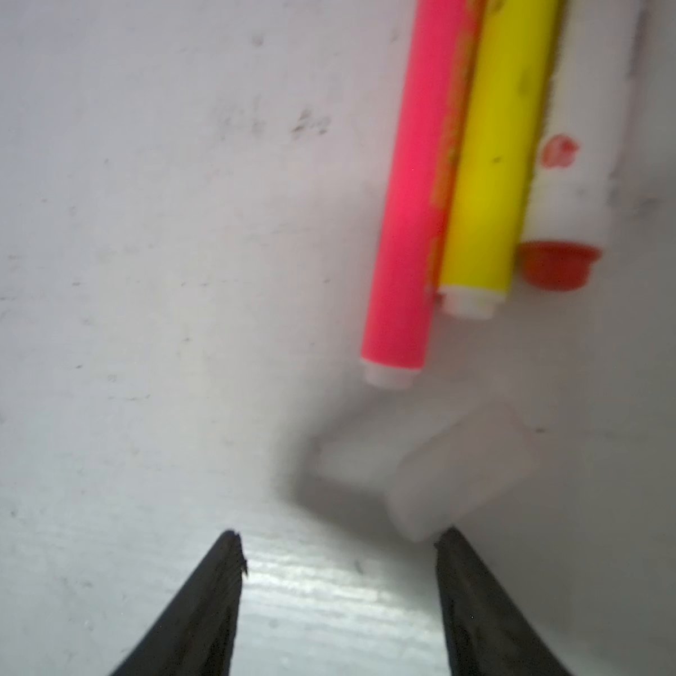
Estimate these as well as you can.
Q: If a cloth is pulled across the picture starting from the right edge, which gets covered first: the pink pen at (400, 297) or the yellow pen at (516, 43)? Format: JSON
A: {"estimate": "the yellow pen"}
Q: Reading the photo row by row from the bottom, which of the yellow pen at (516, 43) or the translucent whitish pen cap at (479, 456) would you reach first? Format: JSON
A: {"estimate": "the translucent whitish pen cap"}
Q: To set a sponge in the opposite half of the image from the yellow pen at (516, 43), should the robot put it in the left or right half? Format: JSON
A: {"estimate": "left"}
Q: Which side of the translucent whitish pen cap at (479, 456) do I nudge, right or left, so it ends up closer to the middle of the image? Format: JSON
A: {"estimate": "right"}
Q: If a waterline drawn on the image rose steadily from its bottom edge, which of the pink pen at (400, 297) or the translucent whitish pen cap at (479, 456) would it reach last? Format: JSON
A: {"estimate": "the pink pen"}
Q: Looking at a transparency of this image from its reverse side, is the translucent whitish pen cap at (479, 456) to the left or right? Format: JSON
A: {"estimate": "left"}
